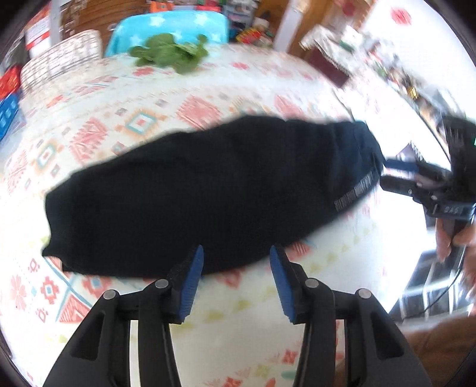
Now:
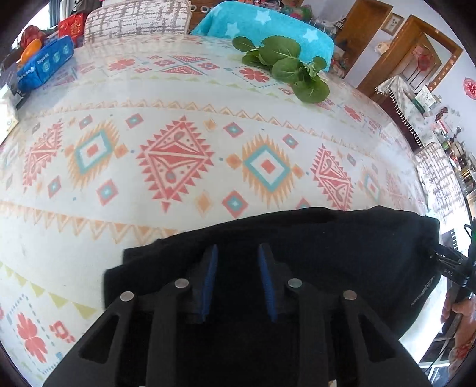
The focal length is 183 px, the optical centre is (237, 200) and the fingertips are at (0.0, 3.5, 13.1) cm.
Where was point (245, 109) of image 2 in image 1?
[130, 96]
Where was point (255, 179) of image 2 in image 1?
[131, 132]
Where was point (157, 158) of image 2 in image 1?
[78, 143]
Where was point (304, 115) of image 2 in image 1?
[179, 82]
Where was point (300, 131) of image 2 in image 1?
[171, 93]
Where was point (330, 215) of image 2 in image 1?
[183, 135]
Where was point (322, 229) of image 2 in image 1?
[168, 144]
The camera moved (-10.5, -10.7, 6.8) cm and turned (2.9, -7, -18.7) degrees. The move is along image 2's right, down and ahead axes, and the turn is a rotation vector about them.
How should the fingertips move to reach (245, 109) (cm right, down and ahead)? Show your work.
Same point in image 1: (130, 96)
Lens distortion: too large to triangulate
Depth ≈ 21.8 cm
Right of the camera ≈ 1.1 cm
Down from the camera ≈ -11.9 cm
Offset = (right, down, depth) - fingertips = (1.1, -11.9, 21.8) - (0.0, 3.5, 13.1) = (1.1, -15.4, 8.7) cm
Between the fingers? no
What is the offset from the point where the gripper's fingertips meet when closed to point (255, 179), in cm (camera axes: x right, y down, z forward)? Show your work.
Same point in image 1: (131, 132)
Lens distortion: too large to triangulate
Depth ≈ 17.3 cm
Right of the camera = (x - centre x) · depth / focal length = (255 - 237) · 17.3 / 183 = 1.7 cm
Down from the camera = (y - centre y) · depth / focal length = (179 - 200) · 17.3 / 183 = -2.0 cm
Offset = (right, down, depth) - fingertips = (1.7, -2.0, 17.3) - (0.0, 3.5, 13.1) = (1.7, -5.5, 4.2) cm
Between the fingers? no
